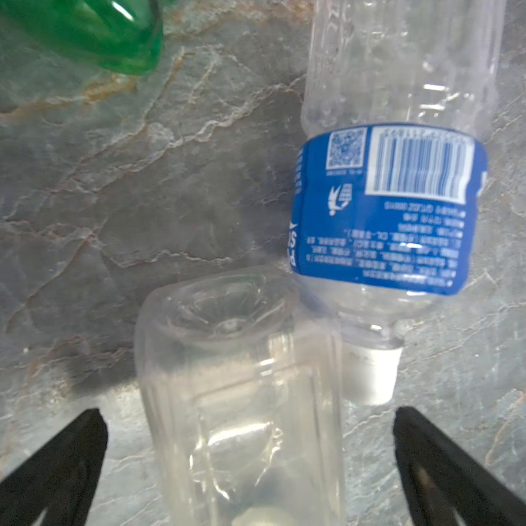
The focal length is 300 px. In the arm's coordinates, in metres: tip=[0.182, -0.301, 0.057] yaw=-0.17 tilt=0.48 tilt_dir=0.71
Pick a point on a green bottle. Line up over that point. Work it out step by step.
Green bottle: at (107, 31)
Where the gripper would land: (208, 365)
Gap right in the image ≈ -0.035 m
Gap up in the image ≈ 0.107 m
Image right, in the arm's axes = (cos(yaw), sin(yaw)) = (cos(-0.17), sin(-0.17)) = (0.986, -0.169)
Image up, in the arm's axes = (-sin(yaw), cos(yaw)) = (0.169, 0.986)
Move = gap right × image right + gap up × image up = -0.035 × (0.986, -0.169) + 0.107 × (0.169, 0.986) = (-0.016, 0.111) m
New position = tip + move = (0.182, -0.301) + (-0.016, 0.111) = (0.166, -0.190) m
Length of the move = √((-0.016)² + 0.111²) = 0.112 m
Lined up already (within 0.02 m)? 0.112 ≥ 0.02, so no
